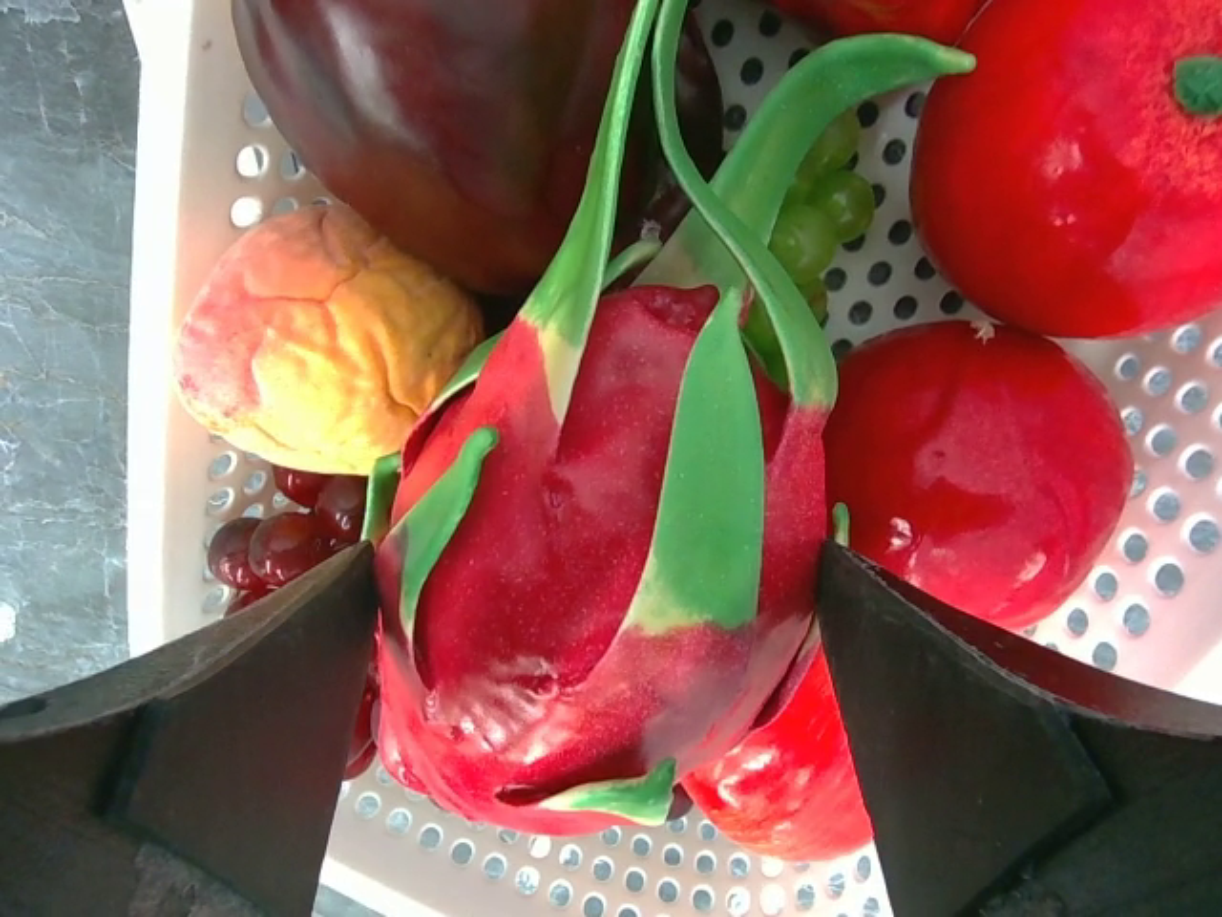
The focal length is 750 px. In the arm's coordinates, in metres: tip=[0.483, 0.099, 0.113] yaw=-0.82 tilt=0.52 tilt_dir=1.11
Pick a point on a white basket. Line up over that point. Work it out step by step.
White basket: at (1142, 619)
Spot straight below the gripper: (597, 564)
Offset right in the image ≈ 0.117 m
Offset up in the image ≈ -0.019 m
Image right, in the arm's axes = (cos(yaw), sin(yaw)) = (cos(-0.82), sin(-0.82)) = (0.682, -0.731)
Image up, in the arm's axes = (-sin(yaw), cos(yaw)) = (0.731, 0.682)
Move = offset right × image right + offset up × image up = 0.117 × (0.682, -0.731) + (-0.019) × (0.731, 0.682) = (0.066, -0.098) m
Goal = tip + move = (0.483, 0.099) + (0.066, -0.098) = (0.549, 0.001) m
Distance to move = √(0.066² + (-0.098)²) = 0.118 m
Already lined up (within 0.02 m)? 0.118 ≥ 0.02, so no
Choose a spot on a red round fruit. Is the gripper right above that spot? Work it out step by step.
Red round fruit: at (291, 543)
Spot straight below the gripper: (597, 564)
Offset right in the image ≈ -0.086 m
Offset up in the image ≈ -0.017 m, ignoring height (the point only appears above the landing spot because of the viewpoint)
Image right, in the arm's axes = (cos(yaw), sin(yaw)) = (cos(-0.82), sin(-0.82)) = (0.682, -0.731)
Image up, in the arm's axes = (-sin(yaw), cos(yaw)) = (0.731, 0.682)
Move = offset right × image right + offset up × image up = -0.086 × (0.682, -0.731) + (-0.017) × (0.731, 0.682) = (-0.071, 0.051) m
Goal = tip + move = (0.483, 0.099) + (-0.071, 0.051) = (0.412, 0.150) m
Distance to move = √((-0.071)² + 0.051²) = 0.087 m
Lined up (within 0.02 m)? 0.087 ≥ 0.02, so no
